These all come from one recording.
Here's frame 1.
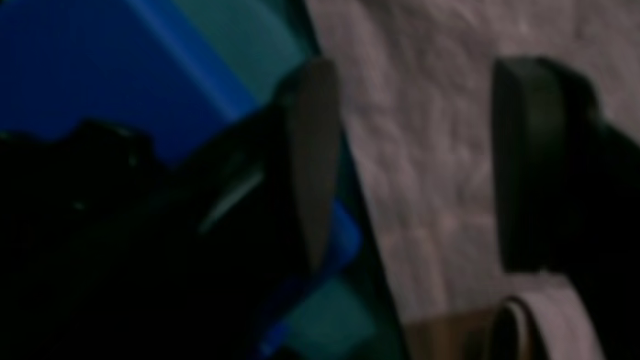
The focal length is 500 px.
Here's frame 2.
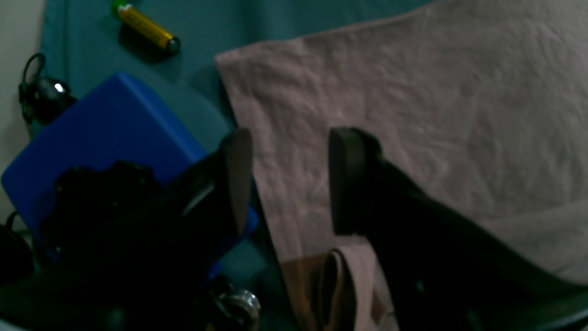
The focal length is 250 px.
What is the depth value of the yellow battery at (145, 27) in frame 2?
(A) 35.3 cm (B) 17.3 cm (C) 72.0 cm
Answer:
B
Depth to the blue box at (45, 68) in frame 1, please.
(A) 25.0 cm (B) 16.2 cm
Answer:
B
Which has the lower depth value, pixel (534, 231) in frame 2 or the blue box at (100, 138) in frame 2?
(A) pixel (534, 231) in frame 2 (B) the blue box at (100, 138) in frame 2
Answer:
B
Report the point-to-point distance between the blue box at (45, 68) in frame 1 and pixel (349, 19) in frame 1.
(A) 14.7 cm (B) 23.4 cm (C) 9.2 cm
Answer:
C
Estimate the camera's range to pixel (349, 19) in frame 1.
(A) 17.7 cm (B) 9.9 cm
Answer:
A
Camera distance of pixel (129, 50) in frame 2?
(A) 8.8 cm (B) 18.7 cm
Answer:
B
